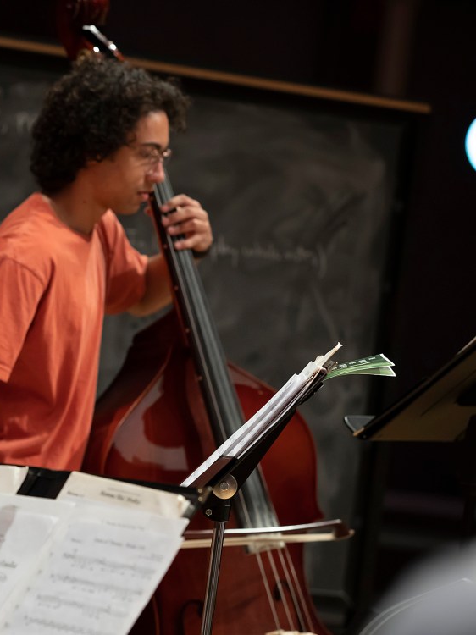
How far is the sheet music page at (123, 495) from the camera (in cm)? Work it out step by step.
Edge pixels: (64, 484), (190, 506)
Physical size ≈ 16.6 cm
Size in pixels = sqrt((190 - 64)^2 + (506 - 484)^2) = 128 px
Focal length ≈ 2930 px
Distance = focal length * physical size / size in pixels = 2930 * 16.6 / 128 = 380.0 cm
